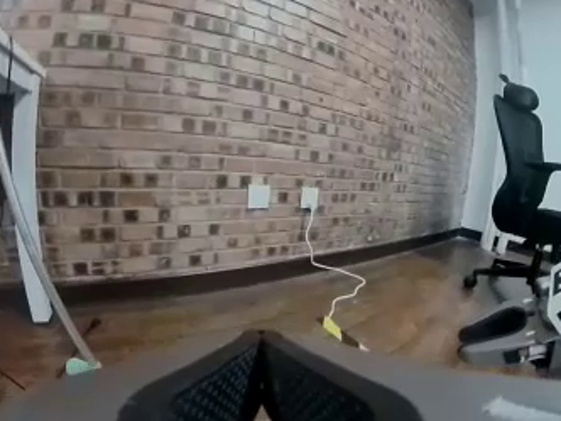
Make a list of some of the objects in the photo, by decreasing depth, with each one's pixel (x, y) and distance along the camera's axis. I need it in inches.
1. white wall outlet: [310, 195]; 43.5 in
2. white wall outlet: [259, 195]; 38.8 in

